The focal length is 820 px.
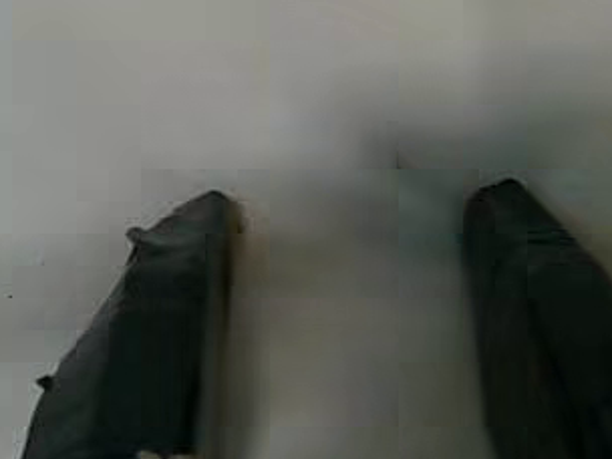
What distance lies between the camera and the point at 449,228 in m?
0.113

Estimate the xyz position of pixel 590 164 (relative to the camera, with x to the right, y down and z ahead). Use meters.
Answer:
(0.038, -0.009, 0.112)

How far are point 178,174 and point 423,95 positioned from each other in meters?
0.036

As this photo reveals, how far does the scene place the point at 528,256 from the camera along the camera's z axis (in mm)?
84

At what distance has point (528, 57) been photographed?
10.9 cm

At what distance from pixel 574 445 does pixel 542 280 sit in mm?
17

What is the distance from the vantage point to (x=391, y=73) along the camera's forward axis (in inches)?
4.37

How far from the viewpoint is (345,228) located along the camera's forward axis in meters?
0.113

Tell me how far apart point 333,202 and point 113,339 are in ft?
0.145

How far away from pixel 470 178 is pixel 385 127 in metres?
0.014

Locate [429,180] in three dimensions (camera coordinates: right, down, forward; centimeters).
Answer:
(1.7, -0.7, 11.3)

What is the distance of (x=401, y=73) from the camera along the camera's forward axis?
111 millimetres

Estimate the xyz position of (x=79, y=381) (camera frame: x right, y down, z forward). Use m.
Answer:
(-0.020, 0.013, 0.075)

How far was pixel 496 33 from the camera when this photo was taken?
0.109 meters

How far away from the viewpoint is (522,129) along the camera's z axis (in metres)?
0.112

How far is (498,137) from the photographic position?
11.2 cm
